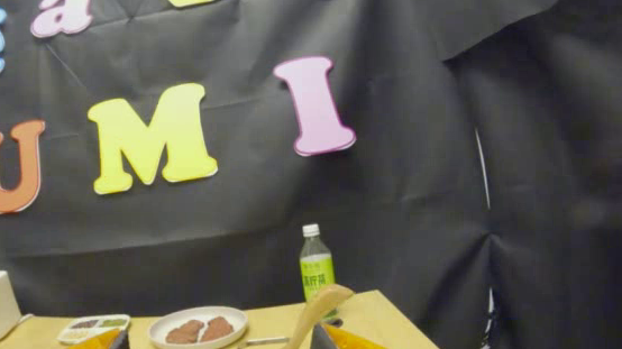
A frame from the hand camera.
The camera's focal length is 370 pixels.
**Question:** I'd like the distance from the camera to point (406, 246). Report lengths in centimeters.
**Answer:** Roughly 95.1 cm.

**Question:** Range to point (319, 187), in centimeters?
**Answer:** Depth: 93.4 cm.

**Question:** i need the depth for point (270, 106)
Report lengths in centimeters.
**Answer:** Close to 94.1 cm.

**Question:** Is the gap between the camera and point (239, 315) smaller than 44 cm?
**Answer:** No.

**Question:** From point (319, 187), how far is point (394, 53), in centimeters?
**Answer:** Roughly 49.9 cm in a straight line.

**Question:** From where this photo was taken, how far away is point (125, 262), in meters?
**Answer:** I'd estimate 0.834 m.

